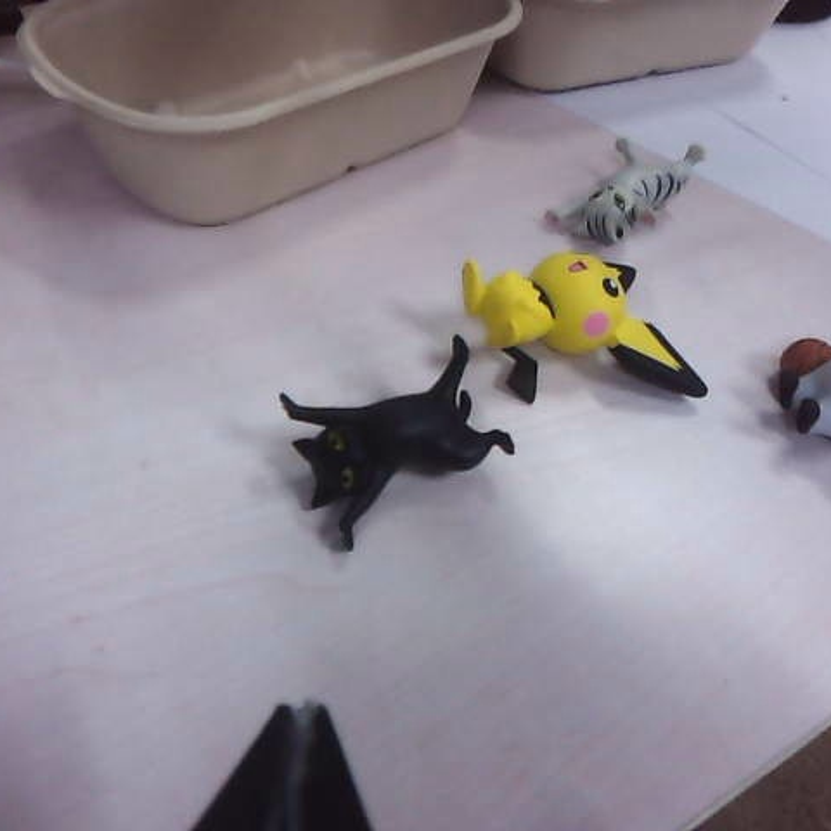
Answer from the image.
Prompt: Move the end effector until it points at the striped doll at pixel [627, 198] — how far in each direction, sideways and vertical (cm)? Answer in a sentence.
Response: The gripper is lined up with the striped doll at pixel [627, 198] once it moves 9.6 cm to the right and 1.1 cm up.

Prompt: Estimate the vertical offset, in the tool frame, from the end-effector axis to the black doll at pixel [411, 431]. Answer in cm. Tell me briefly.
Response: Go 2.0 cm down.

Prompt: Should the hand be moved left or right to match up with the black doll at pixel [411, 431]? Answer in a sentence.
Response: Relative to the gripper, the black doll at pixel [411, 431] is on the right.

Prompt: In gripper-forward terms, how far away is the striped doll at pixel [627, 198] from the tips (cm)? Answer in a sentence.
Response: To be level with the striped doll at pixel [627, 198], the gripper must still advance 22.4 cm.

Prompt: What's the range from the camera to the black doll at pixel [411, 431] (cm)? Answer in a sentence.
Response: The picture puts the black doll at pixel [411, 431] at a depth of 19.9 cm.

